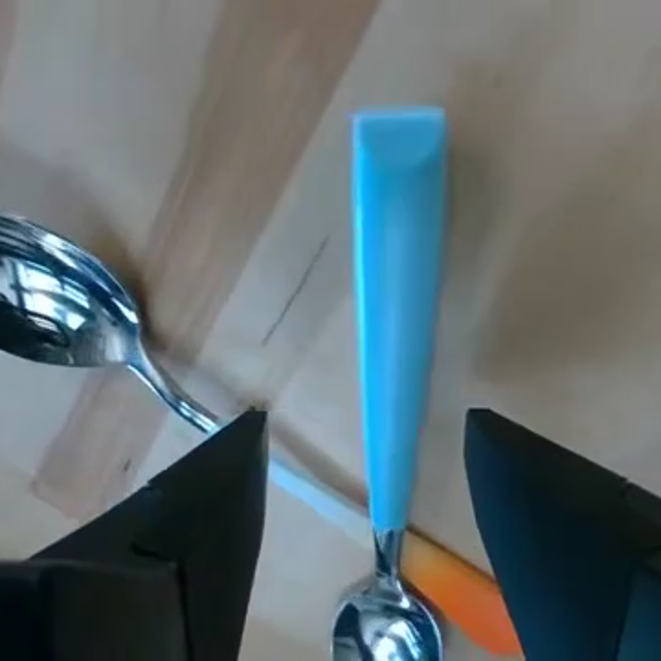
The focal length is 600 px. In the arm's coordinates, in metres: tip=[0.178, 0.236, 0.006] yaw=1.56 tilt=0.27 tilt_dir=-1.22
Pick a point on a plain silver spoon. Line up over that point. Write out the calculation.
Plain silver spoon: pixel (2, 292)
Spot straight below the gripper: (378, 423)
Offset right in the image ≈ -0.073 m
Offset up in the image ≈ 0.023 m
Image right, in the arm's axes = (cos(yaw), sin(yaw)) = (cos(1.56), sin(1.56)) = (0.011, 1.000)
Image up, in the arm's axes = (-sin(yaw), cos(yaw)) = (-1.000, 0.011)
Move = offset right · image right + offset up · image up = -0.073 · (0.011, 1.000) + 0.023 · (-1.000, 0.011) = (-0.024, -0.073) m
Goal = tip + move = (0.178, 0.236) + (-0.024, -0.073) = (0.154, 0.163) m
Length of the move = √((-0.024)² + (-0.073)²) = 0.077 m
Already lined up (within 0.02 m)? 0.077 ≥ 0.02, so no
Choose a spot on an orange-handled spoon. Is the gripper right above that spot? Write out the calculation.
Orange-handled spoon: pixel (472, 603)
Spot straight below the gripper: (378, 423)
Offset right in the image ≈ 0.023 m
Offset up in the image ≈ -0.053 m
Image right, in the arm's axes = (cos(yaw), sin(yaw)) = (cos(1.56), sin(1.56)) = (0.011, 1.000)
Image up, in the arm's axes = (-sin(yaw), cos(yaw)) = (-1.000, 0.011)
Move = offset right · image right + offset up · image up = 0.023 · (0.011, 1.000) + (-0.053) · (-1.000, 0.011) = (0.053, 0.022) m
Goal = tip + move = (0.178, 0.236) + (0.053, 0.022) = (0.231, 0.258) m
Length of the move = √(0.053² + 0.022²) = 0.057 m
Lined up (within 0.02 m)? 0.057 ≥ 0.02, so no
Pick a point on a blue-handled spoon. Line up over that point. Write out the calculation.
Blue-handled spoon: pixel (392, 331)
Spot straight below the gripper: (378, 423)
Offset right in the image ≈ 0.002 m
Offset up in the image ≈ 0.020 m
Image right, in the arm's axes = (cos(yaw), sin(yaw)) = (cos(1.56), sin(1.56)) = (0.011, 1.000)
Image up, in the arm's axes = (-sin(yaw), cos(yaw)) = (-1.000, 0.011)
Move = offset right · image right + offset up · image up = 0.002 · (0.011, 1.000) + 0.020 · (-1.000, 0.011) = (-0.020, 0.002) m
Goal = tip + move = (0.178, 0.236) + (-0.020, 0.002) = (0.158, 0.238) m
Length of the move = √((-0.020)² + 0.002²) = 0.02010 m
Already lined up (within 0.02 m)? 0.02010 ≥ 0.02, so no
